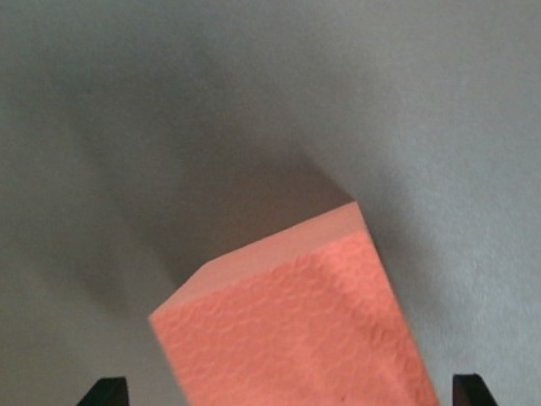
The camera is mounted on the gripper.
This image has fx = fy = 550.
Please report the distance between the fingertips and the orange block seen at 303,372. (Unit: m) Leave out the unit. 0.037
